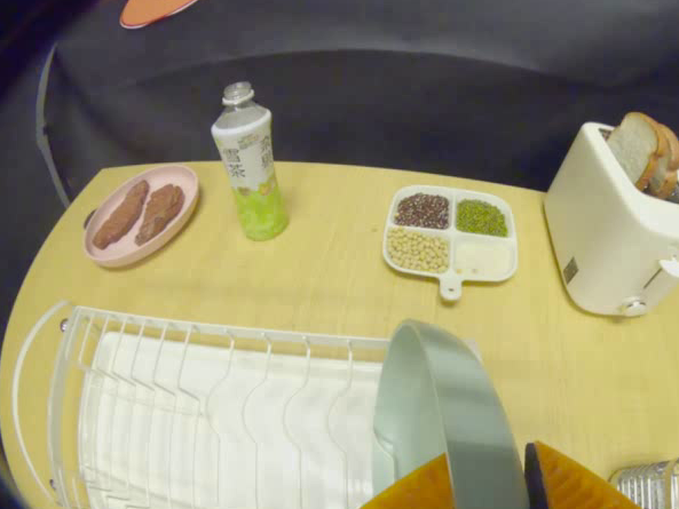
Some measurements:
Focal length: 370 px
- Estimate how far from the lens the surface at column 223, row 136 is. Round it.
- Depth: 0.34 meters.
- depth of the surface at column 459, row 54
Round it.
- 0.44 meters from the camera.
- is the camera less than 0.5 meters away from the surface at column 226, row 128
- Yes.
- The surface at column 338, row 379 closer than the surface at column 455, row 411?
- No.
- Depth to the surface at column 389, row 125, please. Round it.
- Roughly 0.56 meters.
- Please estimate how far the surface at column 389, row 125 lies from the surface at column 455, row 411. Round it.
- It comes to 0.55 meters.
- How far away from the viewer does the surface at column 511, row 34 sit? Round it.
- Depth: 0.40 meters.
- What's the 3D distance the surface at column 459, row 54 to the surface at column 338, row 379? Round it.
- My estimate is 0.50 meters.
